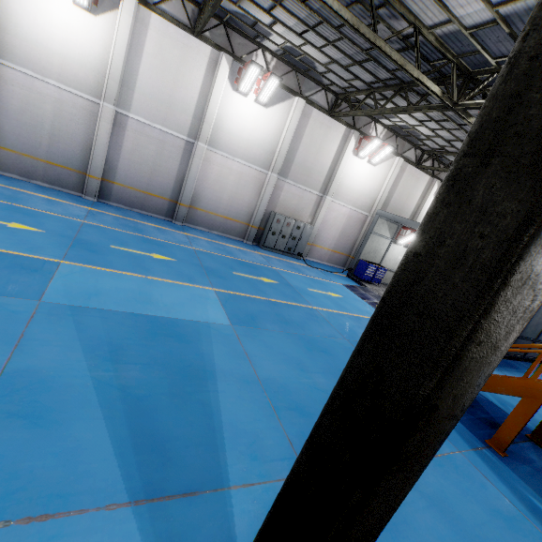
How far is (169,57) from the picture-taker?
12828mm

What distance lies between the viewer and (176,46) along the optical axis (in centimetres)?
1277

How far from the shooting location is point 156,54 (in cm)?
1262

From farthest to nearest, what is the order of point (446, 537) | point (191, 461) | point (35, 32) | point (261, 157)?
point (261, 157), point (35, 32), point (446, 537), point (191, 461)

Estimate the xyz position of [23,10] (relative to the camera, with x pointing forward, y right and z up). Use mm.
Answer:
(10718, -8767, 9227)

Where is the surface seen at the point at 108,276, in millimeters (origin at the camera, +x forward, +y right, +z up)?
(7614, -4141, -136)

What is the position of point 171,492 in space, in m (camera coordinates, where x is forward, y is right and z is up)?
(3.41, -1.15, -2.55)

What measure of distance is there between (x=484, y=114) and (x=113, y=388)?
203 inches

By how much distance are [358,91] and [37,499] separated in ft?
57.1

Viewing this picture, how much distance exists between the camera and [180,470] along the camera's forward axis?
145 inches

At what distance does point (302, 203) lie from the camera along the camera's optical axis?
1802 cm

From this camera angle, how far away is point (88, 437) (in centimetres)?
365

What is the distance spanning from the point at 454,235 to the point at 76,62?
1562 cm

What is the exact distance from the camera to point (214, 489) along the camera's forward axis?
3.62m

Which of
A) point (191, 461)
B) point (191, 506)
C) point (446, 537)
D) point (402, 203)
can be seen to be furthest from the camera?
point (402, 203)

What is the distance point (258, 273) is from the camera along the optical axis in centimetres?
1272

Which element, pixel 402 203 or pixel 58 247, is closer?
pixel 58 247

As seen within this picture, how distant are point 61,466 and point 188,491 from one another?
142cm

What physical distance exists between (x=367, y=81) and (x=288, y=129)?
4.19 metres

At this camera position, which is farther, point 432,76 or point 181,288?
point 432,76

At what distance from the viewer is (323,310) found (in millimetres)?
11361

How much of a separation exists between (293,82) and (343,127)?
377 cm

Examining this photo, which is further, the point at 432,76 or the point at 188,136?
the point at 188,136
